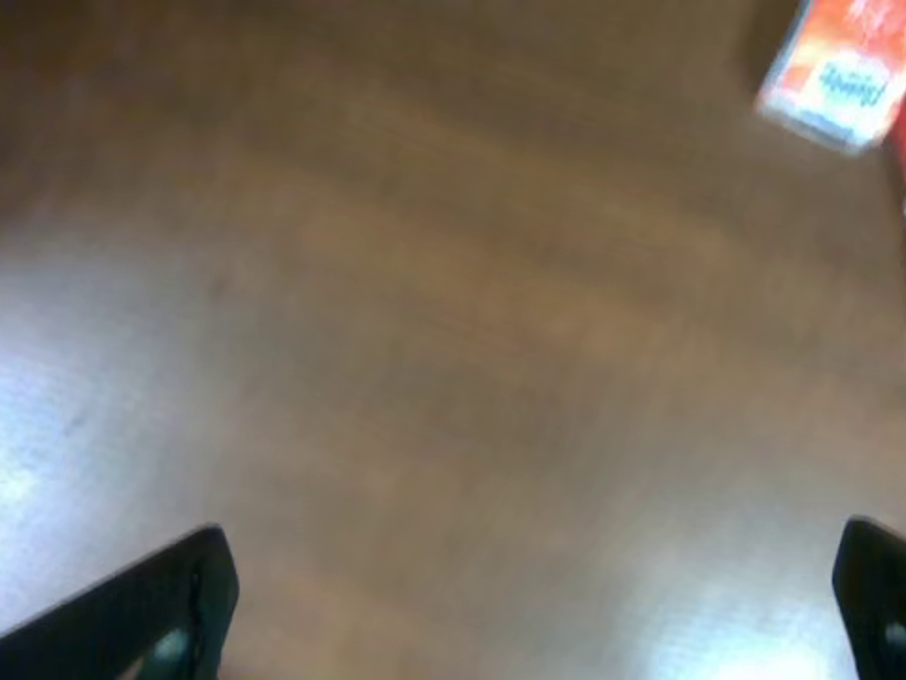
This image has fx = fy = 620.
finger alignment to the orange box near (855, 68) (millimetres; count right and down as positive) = [+135, -63]
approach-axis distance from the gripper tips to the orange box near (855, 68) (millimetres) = 214
